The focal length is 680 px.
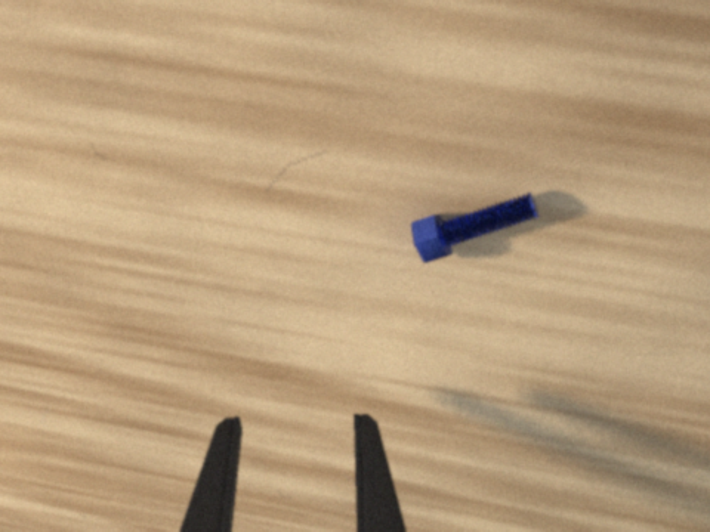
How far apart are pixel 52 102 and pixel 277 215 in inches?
1.80

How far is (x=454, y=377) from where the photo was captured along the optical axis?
0.484 feet

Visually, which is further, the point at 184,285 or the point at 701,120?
the point at 184,285

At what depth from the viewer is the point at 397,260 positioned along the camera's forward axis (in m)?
0.13

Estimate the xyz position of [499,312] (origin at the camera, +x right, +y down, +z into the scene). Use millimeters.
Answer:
(29, 9, 136)

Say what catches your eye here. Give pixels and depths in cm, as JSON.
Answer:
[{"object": "bolt", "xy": [469, 225], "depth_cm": 11.9}]

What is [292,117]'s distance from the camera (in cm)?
11.9

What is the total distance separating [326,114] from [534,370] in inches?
2.71

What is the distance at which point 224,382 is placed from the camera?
160 millimetres

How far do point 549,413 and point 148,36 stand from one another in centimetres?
11.0

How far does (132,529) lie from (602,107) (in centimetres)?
17.6

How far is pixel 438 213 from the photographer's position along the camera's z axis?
0.12 m

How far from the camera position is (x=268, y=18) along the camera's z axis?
0.11 meters

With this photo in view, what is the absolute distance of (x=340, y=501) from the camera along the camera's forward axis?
7.04 inches

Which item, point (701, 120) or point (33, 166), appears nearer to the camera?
point (701, 120)

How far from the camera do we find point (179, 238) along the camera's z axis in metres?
0.14

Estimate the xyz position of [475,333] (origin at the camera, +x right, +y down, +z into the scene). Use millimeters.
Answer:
(25, 14, 140)
